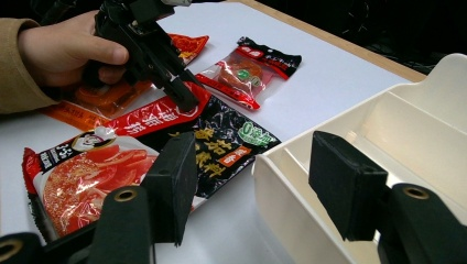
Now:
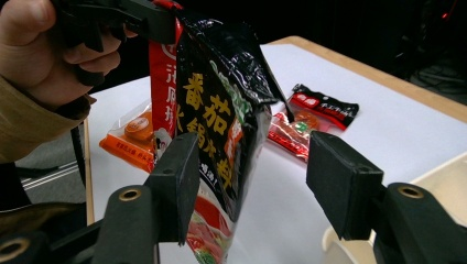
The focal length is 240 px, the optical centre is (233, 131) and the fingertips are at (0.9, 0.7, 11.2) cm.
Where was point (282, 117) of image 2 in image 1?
[224, 65]
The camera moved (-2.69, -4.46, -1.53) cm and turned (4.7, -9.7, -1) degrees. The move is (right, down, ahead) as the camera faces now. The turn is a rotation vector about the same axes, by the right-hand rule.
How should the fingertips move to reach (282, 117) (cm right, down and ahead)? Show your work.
Match in image 1: (224, 65)
Lens distortion: small
With the camera's turn undone = (224, 65) rotated by (-4.7, 9.7, 1) degrees = (266, 86)
Shift in y = 86 - 117 = -31 px
Pixels from centre = 86 - 131 = -45 px
Depth = (focal length · move down - pixels from centre · move ahead) / shift = (240 · (-4.46) - (-45) · (-1.53)) / (-31) = (-1070.4 - 68.85) / (-31) = -1139.25 / (-31) = 36.8 cm
Right of the camera ≈ 7.6 cm
Down from the camera ≈ -2.3 cm
From the fingertips = (right, down, depth) - fingertips = (7.6, -2.3, 36.8) - (0.9, 0.7, 11.2) = (6.7, -3.0, 25.6) cm
Would closing now pinch that exact spot? no
